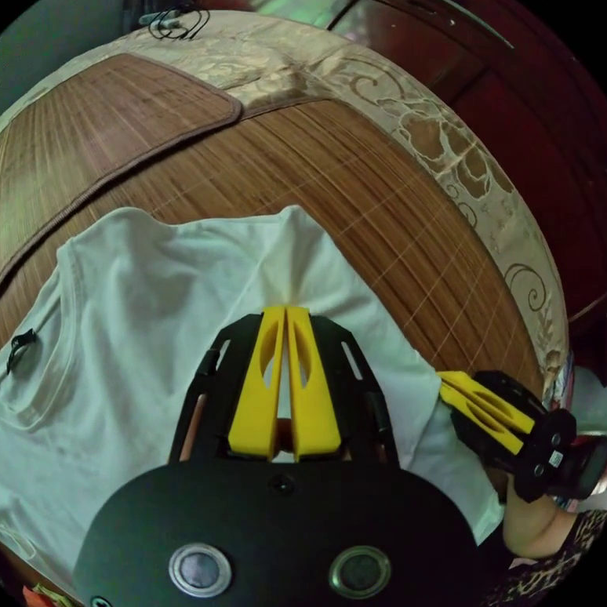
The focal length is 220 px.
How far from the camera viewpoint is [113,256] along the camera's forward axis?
144 millimetres

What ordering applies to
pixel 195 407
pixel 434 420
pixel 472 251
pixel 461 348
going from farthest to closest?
1. pixel 472 251
2. pixel 461 348
3. pixel 434 420
4. pixel 195 407

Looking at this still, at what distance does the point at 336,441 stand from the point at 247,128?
0.368 meters

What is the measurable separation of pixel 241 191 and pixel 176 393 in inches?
8.59

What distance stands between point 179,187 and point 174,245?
0.266 feet

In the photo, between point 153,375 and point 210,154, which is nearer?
point 153,375

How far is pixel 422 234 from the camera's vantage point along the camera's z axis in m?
0.296

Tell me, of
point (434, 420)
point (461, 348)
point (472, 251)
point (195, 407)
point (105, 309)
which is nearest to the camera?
point (195, 407)

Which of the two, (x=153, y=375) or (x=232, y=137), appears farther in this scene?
(x=232, y=137)

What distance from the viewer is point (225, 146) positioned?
0.781 feet

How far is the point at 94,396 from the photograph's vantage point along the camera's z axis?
0.128 metres

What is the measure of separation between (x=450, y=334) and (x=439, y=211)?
0.210 meters

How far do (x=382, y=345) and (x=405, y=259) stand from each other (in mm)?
126

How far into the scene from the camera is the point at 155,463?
13.5cm

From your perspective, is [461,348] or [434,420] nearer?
[434,420]

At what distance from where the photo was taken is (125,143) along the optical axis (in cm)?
19.3

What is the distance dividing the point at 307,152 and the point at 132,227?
24.6 cm

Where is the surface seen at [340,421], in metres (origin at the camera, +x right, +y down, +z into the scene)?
(0.013, 0.038, 0.066)

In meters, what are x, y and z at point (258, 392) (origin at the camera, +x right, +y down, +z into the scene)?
(-0.015, 0.031, 0.072)

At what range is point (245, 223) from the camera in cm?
21.3

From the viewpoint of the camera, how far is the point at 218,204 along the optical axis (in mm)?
215

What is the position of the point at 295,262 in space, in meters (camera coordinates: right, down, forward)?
(-0.007, -0.039, 0.209)

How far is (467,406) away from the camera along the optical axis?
0.206m
